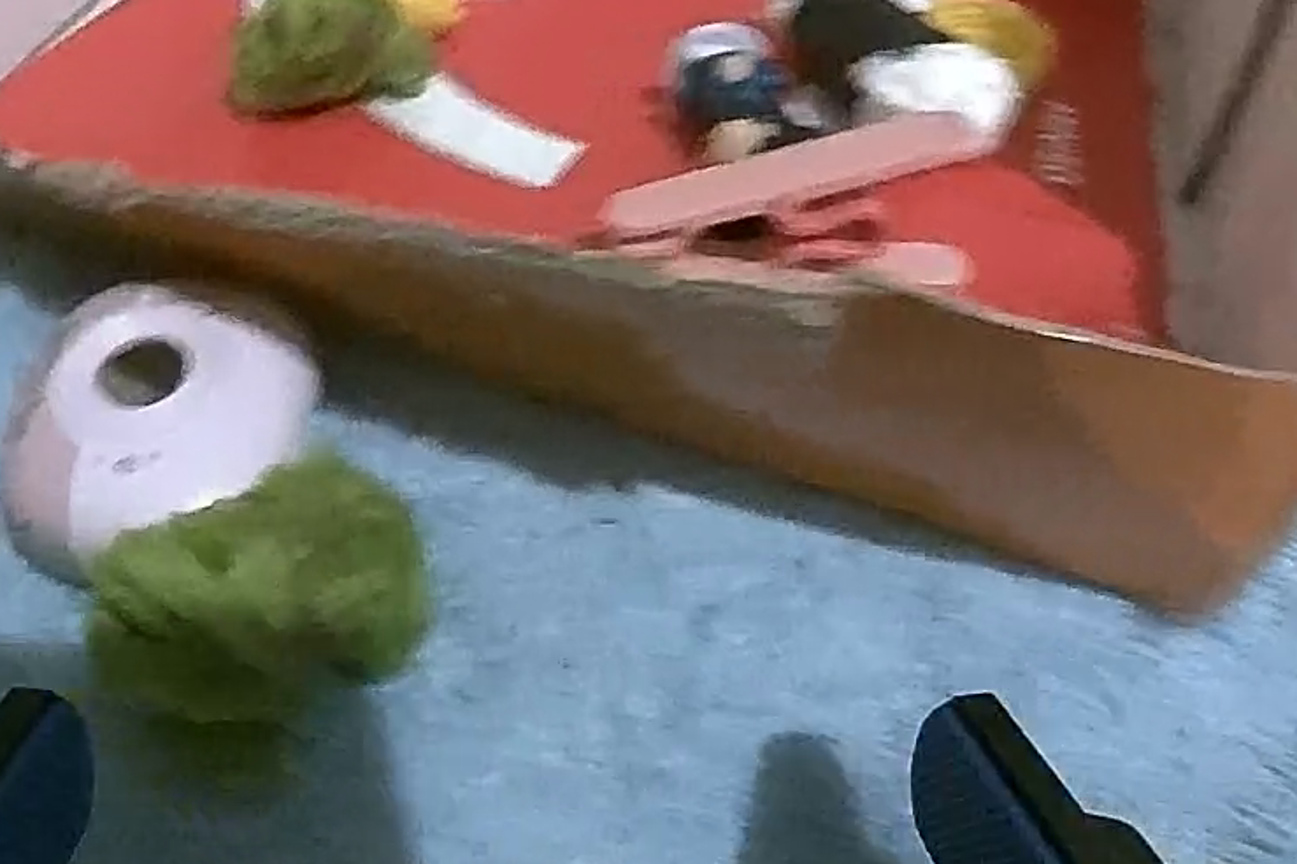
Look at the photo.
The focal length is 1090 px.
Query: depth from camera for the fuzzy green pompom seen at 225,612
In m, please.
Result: 0.118
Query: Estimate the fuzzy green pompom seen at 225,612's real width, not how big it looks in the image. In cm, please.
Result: 2.6
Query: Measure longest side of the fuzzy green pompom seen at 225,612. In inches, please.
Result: 1.7
